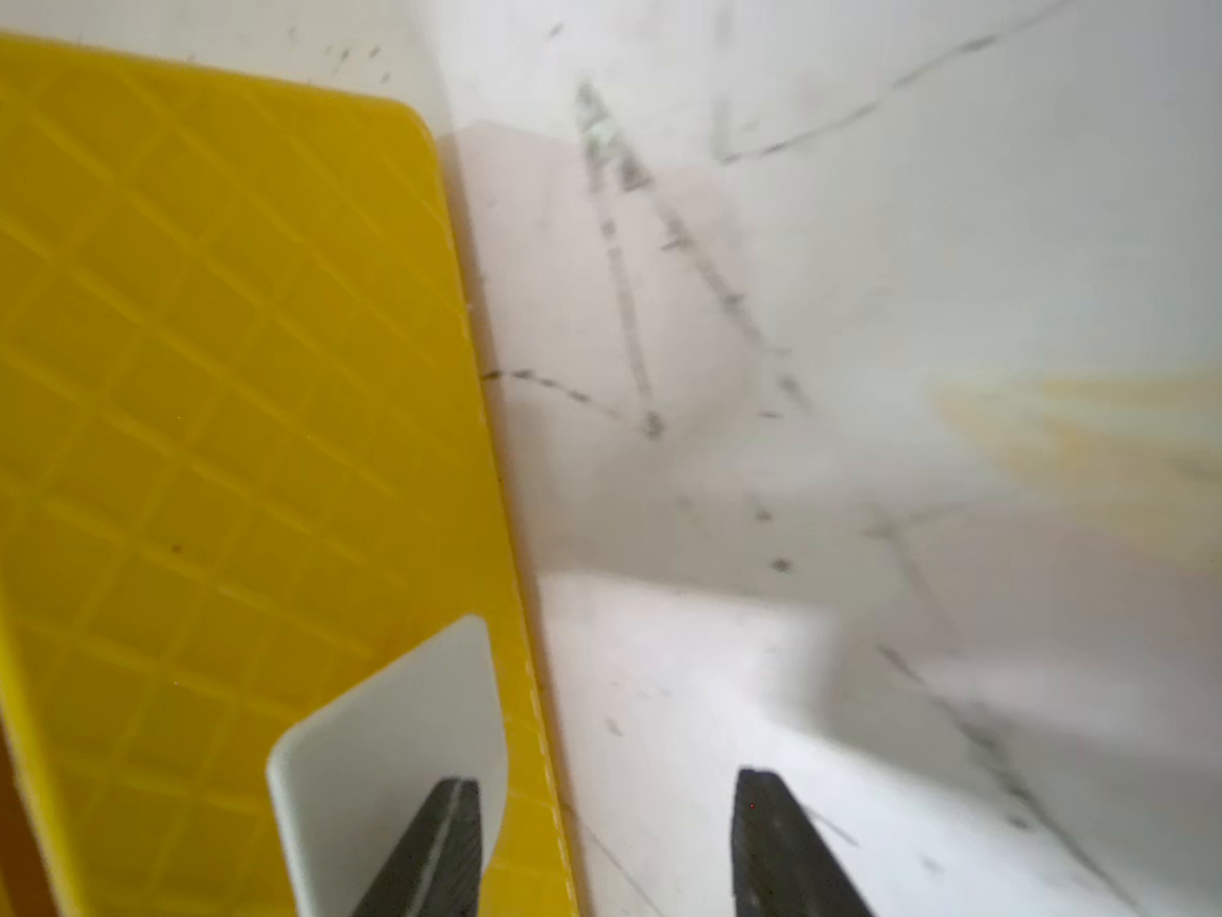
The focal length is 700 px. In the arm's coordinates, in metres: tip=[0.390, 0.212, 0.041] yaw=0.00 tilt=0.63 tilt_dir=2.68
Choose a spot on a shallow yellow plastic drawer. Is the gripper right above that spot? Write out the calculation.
Shallow yellow plastic drawer: pixel (169, 364)
Where the gripper would land: (689, 714)
Gap right in the picture ≈ -0.044 m
Gap up in the picture ≈ 0.057 m
Picture right, in the arm's axes = (cos(yaw), sin(yaw)) = (cos(0.00), sin(0.00)) = (1.000, 0.000)
Picture up, in the arm's axes = (-sin(yaw), cos(yaw)) = (0.000, 1.000)
Move = gap right × picture right + gap up × picture up = -0.044 × (1.000, 0.000) + 0.057 × (0.000, 1.000) = (-0.044, 0.057) m
New position = tip + move = (0.390, 0.212) + (-0.044, 0.057) = (0.346, 0.269) m
Length of the move = √((-0.044)² + 0.057²) = 0.072 m
Lined up (within 0.02 m)? 0.072 ≥ 0.02, so no
